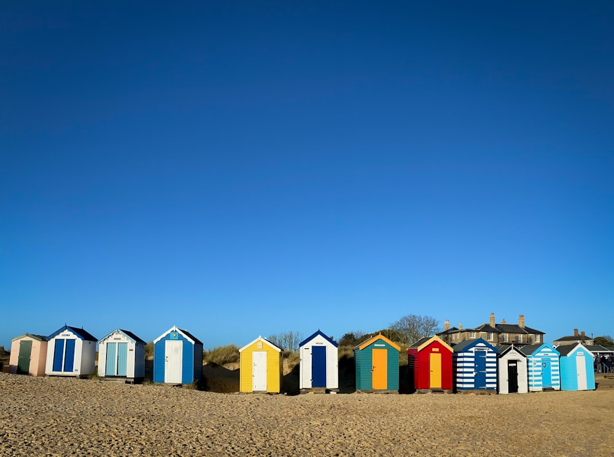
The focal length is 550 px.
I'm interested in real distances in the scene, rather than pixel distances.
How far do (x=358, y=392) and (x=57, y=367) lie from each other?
612 inches

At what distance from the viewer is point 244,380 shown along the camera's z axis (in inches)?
1032

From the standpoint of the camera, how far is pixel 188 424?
625 inches

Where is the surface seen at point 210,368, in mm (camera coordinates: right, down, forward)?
(-6176, 8997, 35062)

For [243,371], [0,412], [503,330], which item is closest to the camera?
[0,412]

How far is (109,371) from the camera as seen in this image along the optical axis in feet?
90.6

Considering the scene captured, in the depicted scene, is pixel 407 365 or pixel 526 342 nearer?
pixel 407 365

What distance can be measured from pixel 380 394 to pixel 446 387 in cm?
374

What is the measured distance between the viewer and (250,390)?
85.8ft

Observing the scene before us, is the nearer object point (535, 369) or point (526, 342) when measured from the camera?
point (535, 369)

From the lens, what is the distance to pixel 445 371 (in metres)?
27.3

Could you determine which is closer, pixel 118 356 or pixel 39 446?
pixel 39 446

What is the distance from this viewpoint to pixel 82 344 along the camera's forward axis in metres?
28.3

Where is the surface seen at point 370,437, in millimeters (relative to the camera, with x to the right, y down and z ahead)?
(1809, 5925, 15531)

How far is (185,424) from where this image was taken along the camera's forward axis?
1596 cm

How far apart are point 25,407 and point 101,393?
4.59 metres

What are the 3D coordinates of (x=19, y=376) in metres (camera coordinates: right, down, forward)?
(-12.79, 6.58, 24.25)

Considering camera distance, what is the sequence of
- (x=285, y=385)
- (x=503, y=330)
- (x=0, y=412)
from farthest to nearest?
(x=503, y=330)
(x=285, y=385)
(x=0, y=412)

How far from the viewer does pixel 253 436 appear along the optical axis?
49.1 ft

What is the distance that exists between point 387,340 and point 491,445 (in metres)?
12.0

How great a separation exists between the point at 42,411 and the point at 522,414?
16.3 meters

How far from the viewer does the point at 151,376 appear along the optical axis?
31.7 meters

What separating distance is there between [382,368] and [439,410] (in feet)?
20.1
